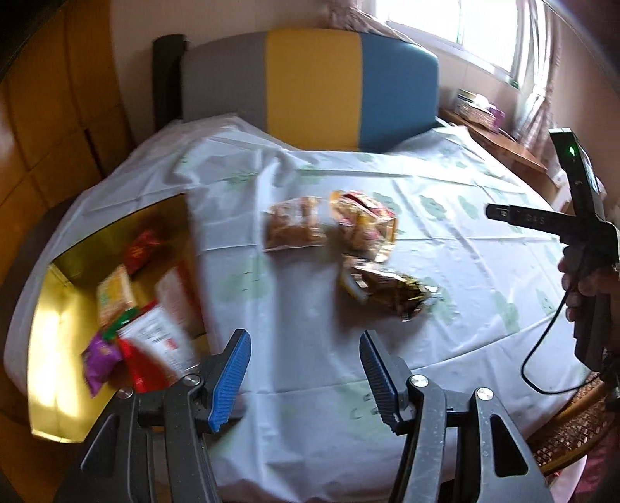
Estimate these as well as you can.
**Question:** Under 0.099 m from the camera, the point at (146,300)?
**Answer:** no

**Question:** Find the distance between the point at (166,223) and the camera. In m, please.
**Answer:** 0.291 m

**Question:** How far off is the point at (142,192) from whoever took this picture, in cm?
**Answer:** 37.2 cm

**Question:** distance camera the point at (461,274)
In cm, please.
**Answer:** 26.2 cm

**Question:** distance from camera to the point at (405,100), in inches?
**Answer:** 29.3 in

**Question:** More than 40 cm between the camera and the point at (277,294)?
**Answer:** no

